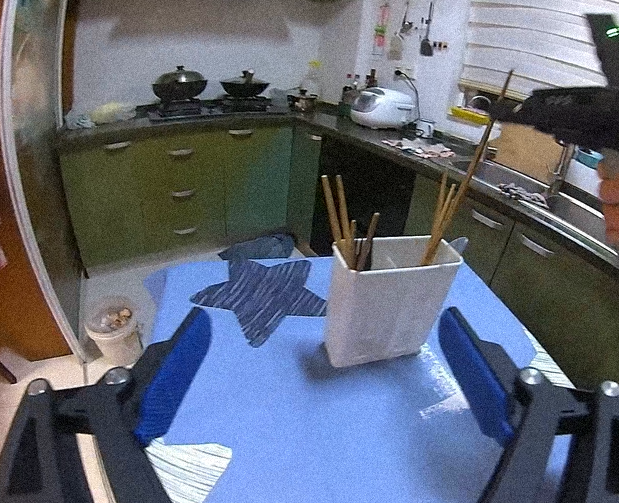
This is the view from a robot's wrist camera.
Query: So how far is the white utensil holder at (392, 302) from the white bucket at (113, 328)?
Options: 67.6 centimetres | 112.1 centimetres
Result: 112.1 centimetres
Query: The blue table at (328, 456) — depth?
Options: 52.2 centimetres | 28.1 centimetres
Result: 28.1 centimetres
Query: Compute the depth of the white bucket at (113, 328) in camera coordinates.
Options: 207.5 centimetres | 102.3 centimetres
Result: 102.3 centimetres
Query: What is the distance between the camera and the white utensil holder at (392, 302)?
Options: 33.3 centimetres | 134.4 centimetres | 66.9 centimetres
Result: 33.3 centimetres
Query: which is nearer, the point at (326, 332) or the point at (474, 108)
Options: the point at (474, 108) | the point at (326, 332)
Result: the point at (326, 332)
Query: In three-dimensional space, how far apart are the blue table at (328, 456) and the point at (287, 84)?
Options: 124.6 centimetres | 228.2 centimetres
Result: 228.2 centimetres
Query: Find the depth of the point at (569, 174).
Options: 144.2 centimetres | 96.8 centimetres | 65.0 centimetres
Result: 96.8 centimetres
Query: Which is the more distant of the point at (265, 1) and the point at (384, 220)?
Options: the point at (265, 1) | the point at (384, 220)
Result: the point at (265, 1)
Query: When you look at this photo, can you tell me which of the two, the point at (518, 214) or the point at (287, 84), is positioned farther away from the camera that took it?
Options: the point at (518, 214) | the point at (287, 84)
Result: the point at (287, 84)
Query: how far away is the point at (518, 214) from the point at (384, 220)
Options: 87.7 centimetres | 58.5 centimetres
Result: 58.5 centimetres
